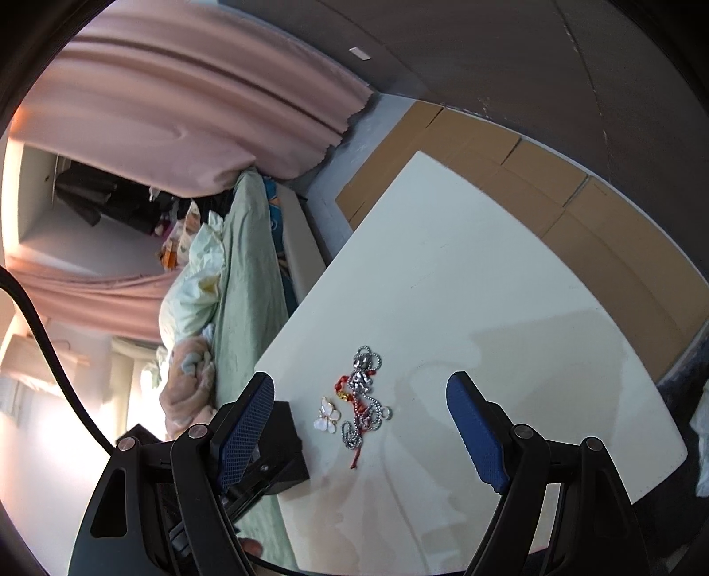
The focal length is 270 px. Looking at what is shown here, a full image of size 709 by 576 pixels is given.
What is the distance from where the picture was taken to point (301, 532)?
25.6cm

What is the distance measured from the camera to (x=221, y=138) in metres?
1.146

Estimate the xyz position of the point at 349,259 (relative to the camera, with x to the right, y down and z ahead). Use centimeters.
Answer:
(-0.9, -5.3, 31.4)

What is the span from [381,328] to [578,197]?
0.601 meters

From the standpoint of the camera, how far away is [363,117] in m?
1.340

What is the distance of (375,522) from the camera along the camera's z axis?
0.191m

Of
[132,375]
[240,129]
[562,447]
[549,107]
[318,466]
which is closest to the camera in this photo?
[562,447]

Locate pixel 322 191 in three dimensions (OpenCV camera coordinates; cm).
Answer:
(-19.9, -64.7, 144.6)

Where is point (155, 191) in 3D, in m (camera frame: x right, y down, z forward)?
(-1.302, -0.736, 1.286)

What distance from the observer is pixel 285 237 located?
38.49 inches

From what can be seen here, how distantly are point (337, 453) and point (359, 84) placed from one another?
5.357 ft

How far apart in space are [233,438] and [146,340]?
8.499ft

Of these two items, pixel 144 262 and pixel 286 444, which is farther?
pixel 144 262

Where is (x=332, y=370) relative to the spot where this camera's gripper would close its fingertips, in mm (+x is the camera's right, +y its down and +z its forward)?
(-29, 34, 162)

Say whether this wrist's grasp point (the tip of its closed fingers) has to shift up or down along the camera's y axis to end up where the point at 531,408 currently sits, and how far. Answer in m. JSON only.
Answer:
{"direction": "down", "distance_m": 0.026}

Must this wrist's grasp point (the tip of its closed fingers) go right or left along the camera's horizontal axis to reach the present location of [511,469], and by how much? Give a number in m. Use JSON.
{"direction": "right", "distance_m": 0.043}

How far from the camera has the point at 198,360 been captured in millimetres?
667

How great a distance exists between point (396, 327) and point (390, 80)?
127.9cm

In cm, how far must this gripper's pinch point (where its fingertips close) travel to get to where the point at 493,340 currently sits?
9.6

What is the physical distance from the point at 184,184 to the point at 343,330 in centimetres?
138.1

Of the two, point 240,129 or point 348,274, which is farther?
point 240,129

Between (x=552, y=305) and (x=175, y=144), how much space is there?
1.633m

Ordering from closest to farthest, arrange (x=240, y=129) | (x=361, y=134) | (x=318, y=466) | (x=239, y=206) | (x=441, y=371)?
(x=441, y=371), (x=318, y=466), (x=239, y=206), (x=240, y=129), (x=361, y=134)

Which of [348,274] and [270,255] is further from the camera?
[270,255]

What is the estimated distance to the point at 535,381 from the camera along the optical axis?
13.5 centimetres

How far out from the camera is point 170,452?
6.4 cm

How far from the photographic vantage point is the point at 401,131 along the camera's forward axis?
1.024 meters
